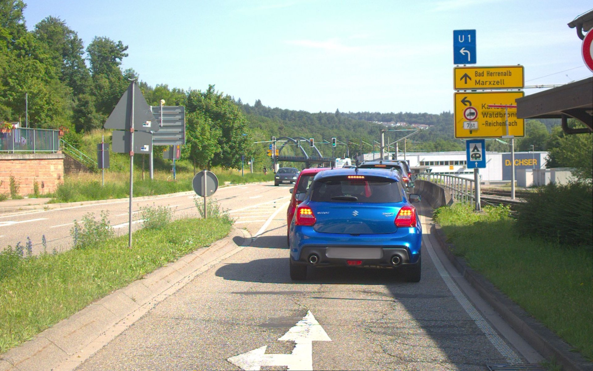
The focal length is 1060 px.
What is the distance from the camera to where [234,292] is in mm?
12351

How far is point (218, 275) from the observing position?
14092 mm

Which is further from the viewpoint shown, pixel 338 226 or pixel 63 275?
pixel 338 226

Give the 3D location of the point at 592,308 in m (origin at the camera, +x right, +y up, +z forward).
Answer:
(2.70, -1.14, 9.60)

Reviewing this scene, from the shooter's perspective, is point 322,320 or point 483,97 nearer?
point 322,320

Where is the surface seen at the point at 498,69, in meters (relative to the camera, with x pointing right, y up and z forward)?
(5.21, 2.85, 27.09)

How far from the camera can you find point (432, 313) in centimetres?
1070

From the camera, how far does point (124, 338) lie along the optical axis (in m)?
9.11

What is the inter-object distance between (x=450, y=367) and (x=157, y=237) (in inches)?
394

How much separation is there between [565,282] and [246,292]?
368 cm

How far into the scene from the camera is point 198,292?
40.5 feet

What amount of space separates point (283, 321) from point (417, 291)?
9.88 ft

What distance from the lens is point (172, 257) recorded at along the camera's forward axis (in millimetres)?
14620

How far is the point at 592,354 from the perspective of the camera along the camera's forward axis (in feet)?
25.4

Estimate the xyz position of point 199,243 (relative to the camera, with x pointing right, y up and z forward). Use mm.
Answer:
(-1511, -980, 16903)

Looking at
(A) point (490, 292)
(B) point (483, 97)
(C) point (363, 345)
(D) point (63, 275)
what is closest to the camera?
(C) point (363, 345)

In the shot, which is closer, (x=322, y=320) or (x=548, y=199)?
(x=322, y=320)

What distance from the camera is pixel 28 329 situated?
328 inches

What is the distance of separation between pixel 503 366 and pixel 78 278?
525 cm

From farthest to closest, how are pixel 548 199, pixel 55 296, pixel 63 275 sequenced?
pixel 548 199
pixel 63 275
pixel 55 296

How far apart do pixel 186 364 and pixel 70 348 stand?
3.28ft

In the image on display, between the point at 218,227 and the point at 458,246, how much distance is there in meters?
5.12

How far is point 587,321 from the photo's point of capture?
8725 millimetres
